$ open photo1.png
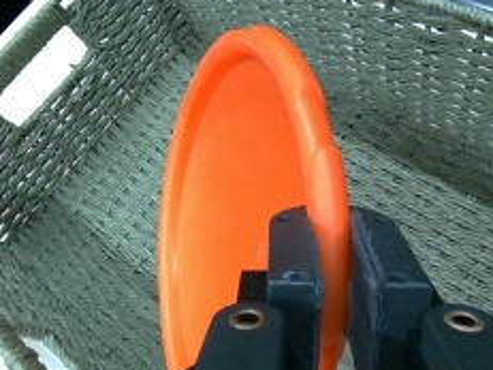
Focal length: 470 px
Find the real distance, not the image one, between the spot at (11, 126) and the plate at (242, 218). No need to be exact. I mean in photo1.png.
23 centimeters.
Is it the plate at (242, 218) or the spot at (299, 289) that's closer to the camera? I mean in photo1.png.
The spot at (299, 289).
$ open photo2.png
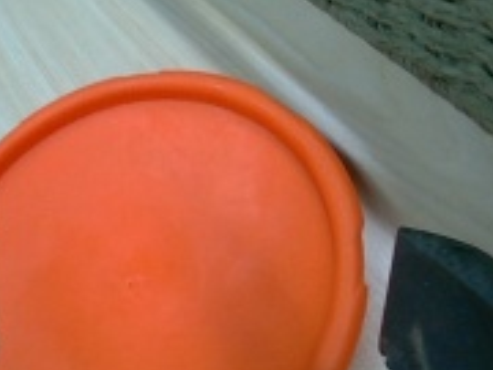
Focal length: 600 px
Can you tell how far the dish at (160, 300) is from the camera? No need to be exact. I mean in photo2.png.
19 centimeters.
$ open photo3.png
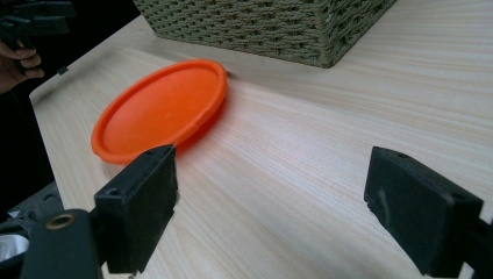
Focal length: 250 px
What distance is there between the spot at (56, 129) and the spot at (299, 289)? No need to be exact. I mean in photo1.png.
35 centimeters.
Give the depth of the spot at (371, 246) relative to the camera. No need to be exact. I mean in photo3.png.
12 centimeters.
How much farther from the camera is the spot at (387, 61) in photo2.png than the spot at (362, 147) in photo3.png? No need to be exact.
6 centimeters.
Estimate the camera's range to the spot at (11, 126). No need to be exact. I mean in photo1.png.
35 centimeters.
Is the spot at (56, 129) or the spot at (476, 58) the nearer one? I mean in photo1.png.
The spot at (476, 58).
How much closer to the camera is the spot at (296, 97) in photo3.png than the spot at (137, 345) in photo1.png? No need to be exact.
11 centimeters.
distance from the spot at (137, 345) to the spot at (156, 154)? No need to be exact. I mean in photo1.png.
15 centimeters.
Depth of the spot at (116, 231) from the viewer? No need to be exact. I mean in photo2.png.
20 centimeters.
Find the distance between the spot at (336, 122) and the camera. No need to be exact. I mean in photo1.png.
35 centimeters.
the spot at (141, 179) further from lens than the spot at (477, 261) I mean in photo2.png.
Yep.
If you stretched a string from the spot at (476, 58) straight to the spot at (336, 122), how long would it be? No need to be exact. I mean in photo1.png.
13 centimeters.
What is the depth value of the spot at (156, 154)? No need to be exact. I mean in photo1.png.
39 centimeters.
